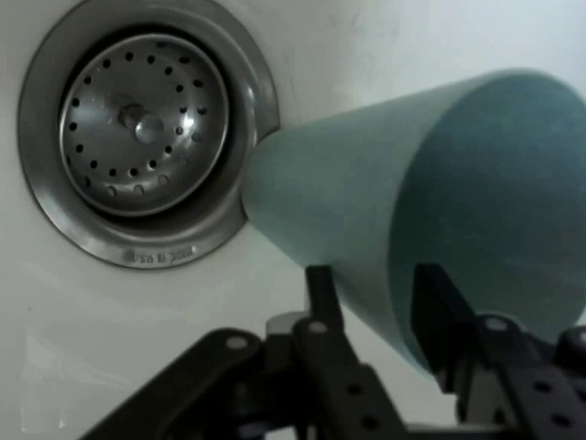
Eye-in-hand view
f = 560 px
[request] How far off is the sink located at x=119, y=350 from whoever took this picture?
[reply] 22.1 cm.
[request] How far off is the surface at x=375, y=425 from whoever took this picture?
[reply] 8.7 cm.
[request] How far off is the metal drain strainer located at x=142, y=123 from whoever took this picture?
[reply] 22.9 cm.
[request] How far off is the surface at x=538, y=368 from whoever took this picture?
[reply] 10.4 cm.
